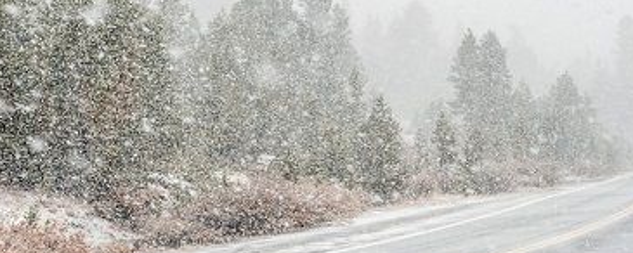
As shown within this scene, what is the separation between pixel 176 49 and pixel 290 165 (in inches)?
1906

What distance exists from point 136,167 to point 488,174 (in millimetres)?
24480

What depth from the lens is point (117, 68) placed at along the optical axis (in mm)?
25565

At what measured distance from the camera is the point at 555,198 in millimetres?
34850

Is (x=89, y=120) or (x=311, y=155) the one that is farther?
(x=311, y=155)

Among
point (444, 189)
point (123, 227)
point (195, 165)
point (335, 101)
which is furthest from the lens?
point (335, 101)

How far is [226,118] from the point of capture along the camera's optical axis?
127 feet

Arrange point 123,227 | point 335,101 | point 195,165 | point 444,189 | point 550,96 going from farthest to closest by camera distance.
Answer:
point 550,96, point 335,101, point 444,189, point 195,165, point 123,227

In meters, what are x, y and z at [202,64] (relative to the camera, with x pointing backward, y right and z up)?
(-49.97, -7.25, 3.87)

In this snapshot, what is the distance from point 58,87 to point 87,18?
2539 mm

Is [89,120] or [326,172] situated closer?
[89,120]

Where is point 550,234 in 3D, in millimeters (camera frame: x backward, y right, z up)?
(-19602, 5648, -2640)

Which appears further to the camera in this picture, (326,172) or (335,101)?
(335,101)

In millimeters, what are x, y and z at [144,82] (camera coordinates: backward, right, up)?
(-27911, -6091, 1563)

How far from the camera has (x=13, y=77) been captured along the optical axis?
25.9 metres

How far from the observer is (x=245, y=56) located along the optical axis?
2314 inches

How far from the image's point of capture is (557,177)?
53128mm

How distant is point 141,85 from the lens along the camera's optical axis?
87.8 ft

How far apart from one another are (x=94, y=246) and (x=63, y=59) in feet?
30.0

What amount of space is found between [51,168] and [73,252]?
35.5ft

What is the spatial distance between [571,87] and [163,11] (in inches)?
1538

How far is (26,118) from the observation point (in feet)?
85.8

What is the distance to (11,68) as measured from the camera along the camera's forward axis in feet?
84.5
